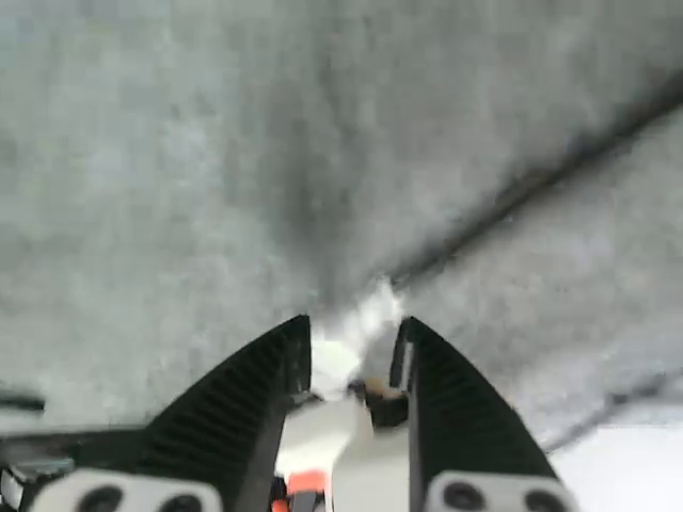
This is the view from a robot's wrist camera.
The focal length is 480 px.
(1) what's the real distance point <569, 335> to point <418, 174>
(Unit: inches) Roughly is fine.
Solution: approximately 4 inches
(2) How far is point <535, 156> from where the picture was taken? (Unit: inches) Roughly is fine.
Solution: approximately 4 inches
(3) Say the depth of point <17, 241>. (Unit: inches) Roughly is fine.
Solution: approximately 4 inches
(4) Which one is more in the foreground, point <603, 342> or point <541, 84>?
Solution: point <541, 84>
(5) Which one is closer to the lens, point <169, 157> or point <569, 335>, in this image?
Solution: point <169, 157>
